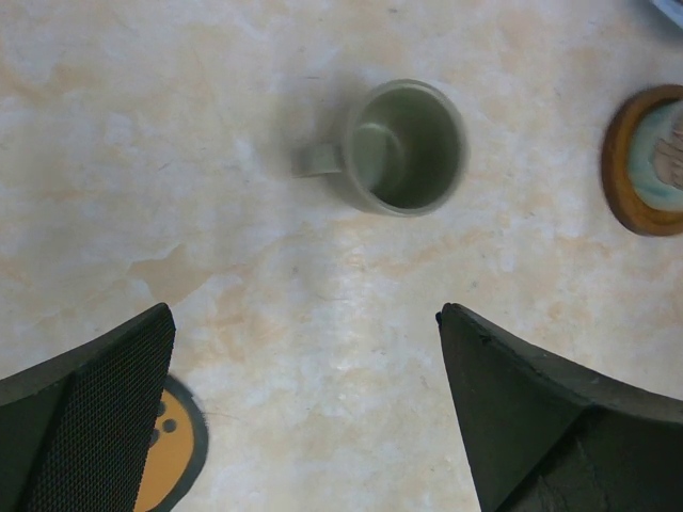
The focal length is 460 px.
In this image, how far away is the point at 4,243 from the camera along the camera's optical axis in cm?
21.0

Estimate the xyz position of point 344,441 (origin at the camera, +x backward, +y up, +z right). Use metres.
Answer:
(-0.284, -0.114, 0.001)

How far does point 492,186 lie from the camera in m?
0.309

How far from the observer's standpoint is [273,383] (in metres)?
0.265

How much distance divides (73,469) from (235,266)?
174mm

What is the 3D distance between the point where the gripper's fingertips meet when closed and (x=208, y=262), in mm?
117

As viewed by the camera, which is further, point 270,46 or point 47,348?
point 270,46

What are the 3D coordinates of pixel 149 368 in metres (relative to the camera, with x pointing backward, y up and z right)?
(-0.122, -0.031, -0.052)

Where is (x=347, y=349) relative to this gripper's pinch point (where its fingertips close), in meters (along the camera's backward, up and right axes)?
(-0.132, -0.037, 0.015)

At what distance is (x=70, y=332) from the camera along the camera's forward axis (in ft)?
0.735

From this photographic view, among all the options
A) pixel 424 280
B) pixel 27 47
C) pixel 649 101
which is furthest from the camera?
pixel 649 101

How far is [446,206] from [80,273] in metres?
0.216

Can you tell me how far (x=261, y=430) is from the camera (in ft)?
0.869

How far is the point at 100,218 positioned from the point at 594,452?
227 mm

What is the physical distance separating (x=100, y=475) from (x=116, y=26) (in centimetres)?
21.6

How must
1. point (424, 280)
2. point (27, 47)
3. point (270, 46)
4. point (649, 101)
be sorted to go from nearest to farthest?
point (27, 47) < point (270, 46) < point (424, 280) < point (649, 101)

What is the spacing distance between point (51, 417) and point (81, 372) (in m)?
0.013

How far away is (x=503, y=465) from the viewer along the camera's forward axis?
0.105m

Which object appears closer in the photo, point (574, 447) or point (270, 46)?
point (574, 447)

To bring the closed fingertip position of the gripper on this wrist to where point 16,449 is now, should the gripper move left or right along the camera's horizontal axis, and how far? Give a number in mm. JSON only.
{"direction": "left", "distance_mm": 37}

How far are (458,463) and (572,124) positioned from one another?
245 mm

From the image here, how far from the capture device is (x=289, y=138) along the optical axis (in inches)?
10.15

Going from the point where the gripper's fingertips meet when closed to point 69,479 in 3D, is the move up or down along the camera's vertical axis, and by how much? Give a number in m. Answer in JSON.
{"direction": "down", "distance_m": 0.022}

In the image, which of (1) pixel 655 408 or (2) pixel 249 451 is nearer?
(1) pixel 655 408

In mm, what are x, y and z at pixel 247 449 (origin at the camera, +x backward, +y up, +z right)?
(-262, -112, -55)

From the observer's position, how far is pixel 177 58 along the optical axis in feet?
0.766

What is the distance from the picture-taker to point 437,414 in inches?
12.08
